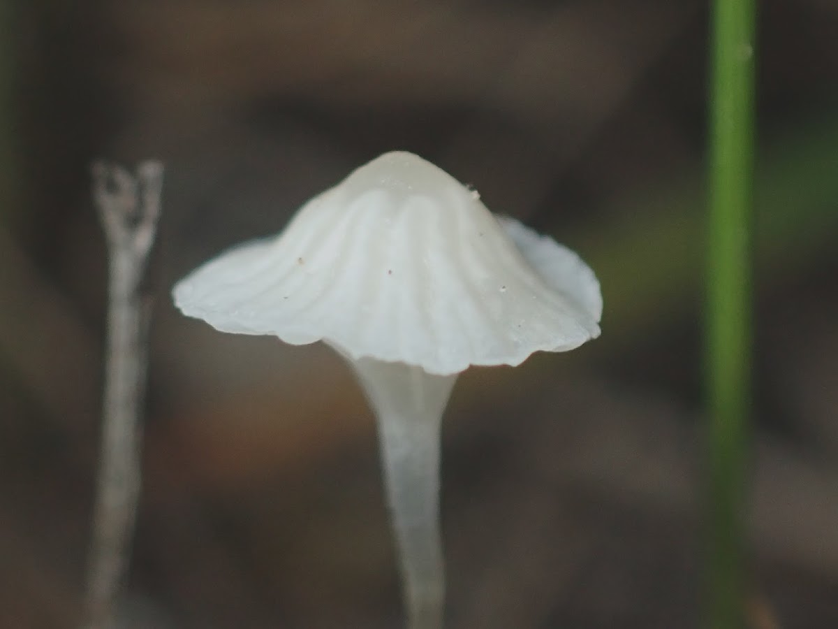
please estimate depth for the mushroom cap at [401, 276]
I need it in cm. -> ~4.4 cm.
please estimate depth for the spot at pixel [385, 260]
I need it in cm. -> ~4.5 cm.
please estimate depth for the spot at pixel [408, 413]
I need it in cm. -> ~4.7 cm.
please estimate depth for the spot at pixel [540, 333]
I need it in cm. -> ~4.4 cm.
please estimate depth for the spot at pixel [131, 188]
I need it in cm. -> ~4.9 cm.
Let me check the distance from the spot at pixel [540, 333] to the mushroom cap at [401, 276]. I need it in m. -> ~0.004 m.
